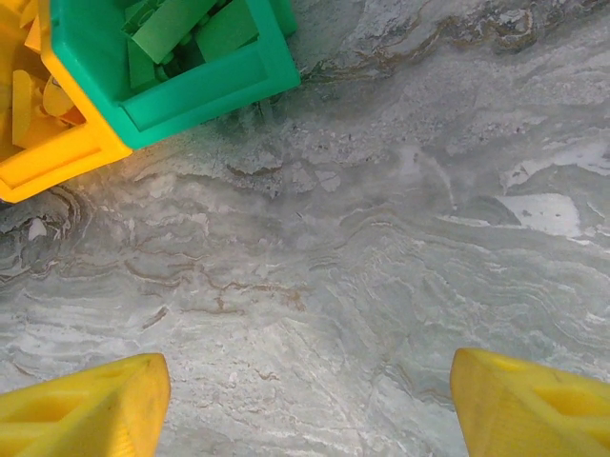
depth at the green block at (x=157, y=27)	20.8cm.
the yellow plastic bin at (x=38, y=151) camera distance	25.0cm.
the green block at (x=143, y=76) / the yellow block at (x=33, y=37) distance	12.5cm.
